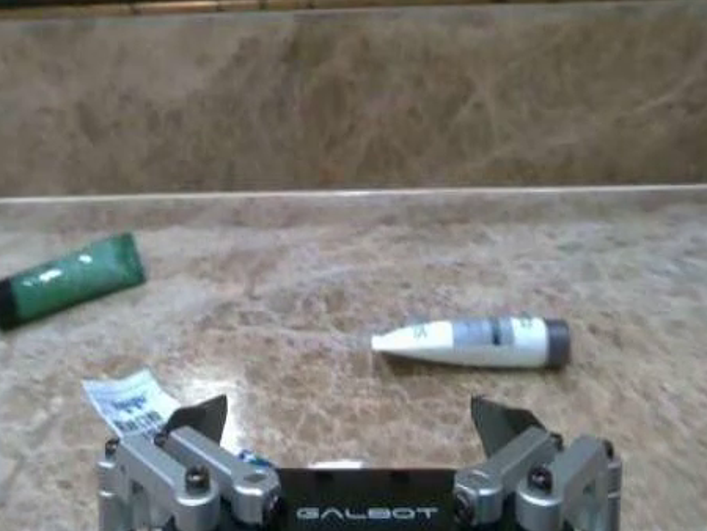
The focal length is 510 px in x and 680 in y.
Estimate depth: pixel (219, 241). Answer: 414 millimeters.
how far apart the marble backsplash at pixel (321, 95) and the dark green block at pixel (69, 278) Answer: 225 millimeters.
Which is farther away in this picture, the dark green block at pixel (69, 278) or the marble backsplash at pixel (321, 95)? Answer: The marble backsplash.
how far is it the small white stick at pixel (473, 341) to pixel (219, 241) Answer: 216 millimeters.
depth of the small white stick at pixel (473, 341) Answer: 306 millimeters.
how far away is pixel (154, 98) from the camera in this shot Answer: 432 millimeters.
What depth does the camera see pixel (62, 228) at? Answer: 428 millimeters.
